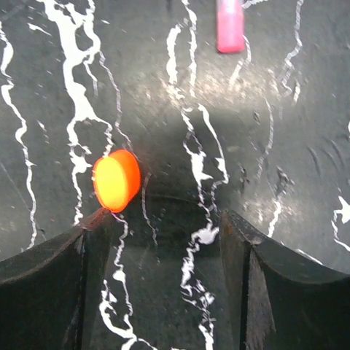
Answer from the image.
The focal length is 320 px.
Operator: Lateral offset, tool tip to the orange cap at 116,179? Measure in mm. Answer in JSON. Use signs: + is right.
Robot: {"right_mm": -21}
